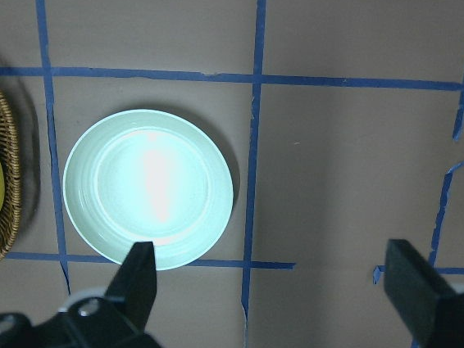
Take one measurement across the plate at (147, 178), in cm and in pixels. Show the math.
Physical span ≈ 19.7 cm
Edge pixels: (63, 174), (232, 203)
Apparent span = sqrt((232 - 63)^2 + (203 - 174)^2) = 171 px
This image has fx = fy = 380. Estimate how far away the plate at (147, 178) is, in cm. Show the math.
Distance from the camera = focal length * physical span / apparent span = 380 * 19.7 / 171 = 43.8 cm
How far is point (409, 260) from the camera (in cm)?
12.6
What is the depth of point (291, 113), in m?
0.445
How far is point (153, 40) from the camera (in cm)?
42.4
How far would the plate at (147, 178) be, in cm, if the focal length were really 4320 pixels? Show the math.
Distance from the camera = focal length * physical span / apparent span = 4320 * 19.7 / 171 = 497.7 cm
